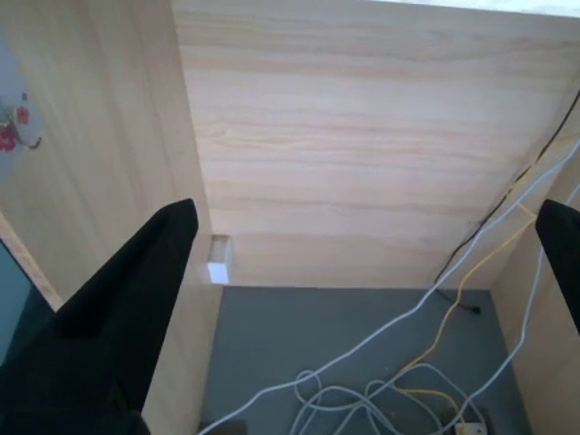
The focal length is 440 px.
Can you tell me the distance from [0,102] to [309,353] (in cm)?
83.2

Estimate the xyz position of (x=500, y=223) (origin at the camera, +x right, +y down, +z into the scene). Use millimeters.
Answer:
(459, 16, 962)

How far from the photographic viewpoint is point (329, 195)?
36.24 inches

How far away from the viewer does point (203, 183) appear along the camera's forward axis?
35.27 inches

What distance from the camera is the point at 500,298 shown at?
1.07m

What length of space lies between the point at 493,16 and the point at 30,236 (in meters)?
0.67

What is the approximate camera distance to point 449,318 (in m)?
1.08

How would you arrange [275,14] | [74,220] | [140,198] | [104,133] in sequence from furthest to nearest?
[275,14] → [140,198] → [104,133] → [74,220]

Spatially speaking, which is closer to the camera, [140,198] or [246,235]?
[140,198]

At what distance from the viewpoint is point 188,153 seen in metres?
0.79

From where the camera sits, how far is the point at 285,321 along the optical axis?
1070 millimetres

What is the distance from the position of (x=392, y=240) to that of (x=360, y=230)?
83 mm

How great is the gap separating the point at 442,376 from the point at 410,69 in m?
0.67

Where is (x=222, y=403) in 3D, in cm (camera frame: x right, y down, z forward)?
(-13.7, 38.6, 95.3)

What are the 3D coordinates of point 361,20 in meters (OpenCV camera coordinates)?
(0.107, -0.287, 0.680)

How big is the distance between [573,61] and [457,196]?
0.32m

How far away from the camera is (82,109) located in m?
0.43

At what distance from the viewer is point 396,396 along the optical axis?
3.171 ft

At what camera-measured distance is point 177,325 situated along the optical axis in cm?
74.1

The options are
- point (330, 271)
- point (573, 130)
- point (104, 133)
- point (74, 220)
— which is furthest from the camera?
point (330, 271)

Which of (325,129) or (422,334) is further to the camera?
(422,334)

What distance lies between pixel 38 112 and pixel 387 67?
20.66 inches

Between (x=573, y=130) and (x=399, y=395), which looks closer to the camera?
(x=573, y=130)
